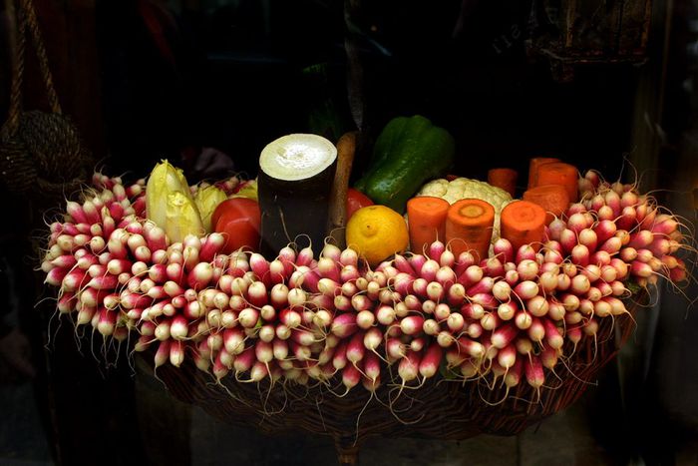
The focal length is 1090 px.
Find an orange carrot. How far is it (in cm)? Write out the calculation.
Location: (470, 227)
Endpoints: (471, 199), (475, 257)
Size in the image = sqrt((475 - 471)^2 + (257 - 199)^2) = 58 px
True size: about 6.1 cm
Distance = focal length * true size / size in the image = 1090 * 6.1 / 58 = 114.6 cm
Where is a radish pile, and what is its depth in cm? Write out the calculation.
Location: (355, 296)
Endpoints: (46, 281), (684, 276)
Size in the image = sqrt((684 - 46)^2 + (281 - 276)^2) = 638 px
True size: about 64.4 cm
Distance = focal length * true size / size in the image = 1090 * 64.4 / 638 = 110.0 cm
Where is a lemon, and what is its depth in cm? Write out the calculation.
Location: (377, 233)
Endpoints: (346, 230), (408, 236)
Size in the image = sqrt((408 - 346)^2 + (236 - 230)^2) = 62 px
True size: about 6.6 cm
Distance = focal length * true size / size in the image = 1090 * 6.6 / 62 = 116.0 cm
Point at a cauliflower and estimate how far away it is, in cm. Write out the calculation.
Location: (470, 193)
Endpoints: (427, 183), (506, 205)
Size in the image = sqrt((506 - 427)^2 + (205 - 183)^2) = 82 px
True size: about 9.5 cm
Distance = focal length * true size / size in the image = 1090 * 9.5 / 82 = 126.3 cm
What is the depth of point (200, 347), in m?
1.115
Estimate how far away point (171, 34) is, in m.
1.288
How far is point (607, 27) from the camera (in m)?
1.147
